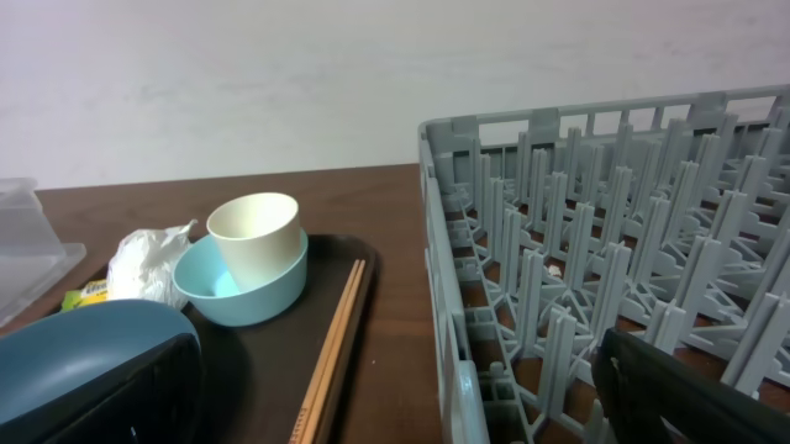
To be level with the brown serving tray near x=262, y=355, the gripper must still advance seventeen centimetres.
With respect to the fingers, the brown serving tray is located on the left.
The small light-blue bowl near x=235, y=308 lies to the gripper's left.
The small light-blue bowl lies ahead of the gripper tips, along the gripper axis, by nineteen centimetres.
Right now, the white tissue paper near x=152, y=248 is thirty-seven centimetres from the gripper tips.
